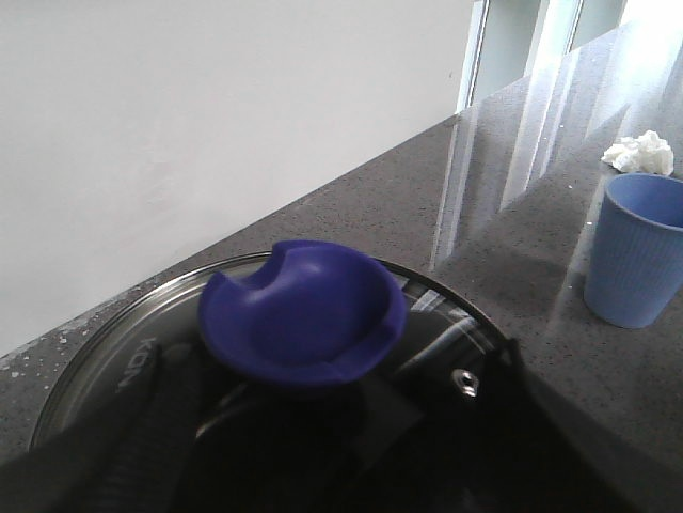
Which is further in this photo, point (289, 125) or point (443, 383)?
point (289, 125)

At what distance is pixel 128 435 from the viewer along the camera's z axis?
0.073 meters

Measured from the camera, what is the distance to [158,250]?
0.458m

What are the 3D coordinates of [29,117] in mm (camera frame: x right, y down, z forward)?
(-198, -73, 334)

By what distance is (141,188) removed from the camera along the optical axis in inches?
16.49

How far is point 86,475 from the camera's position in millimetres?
64

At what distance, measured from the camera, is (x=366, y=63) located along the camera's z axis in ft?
1.852

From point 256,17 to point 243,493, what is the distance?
0.371 m

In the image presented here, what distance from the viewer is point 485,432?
98mm

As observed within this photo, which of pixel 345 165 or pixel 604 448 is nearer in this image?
pixel 604 448

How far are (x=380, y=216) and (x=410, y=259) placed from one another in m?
0.074

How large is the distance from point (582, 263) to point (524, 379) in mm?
442

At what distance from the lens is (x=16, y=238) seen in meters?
0.361

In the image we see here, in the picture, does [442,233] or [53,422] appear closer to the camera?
[53,422]

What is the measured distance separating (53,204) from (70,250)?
0.137 ft

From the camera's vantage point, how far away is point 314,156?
56.5cm

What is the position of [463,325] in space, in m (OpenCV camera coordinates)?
(0.049, 0.038, 0.213)
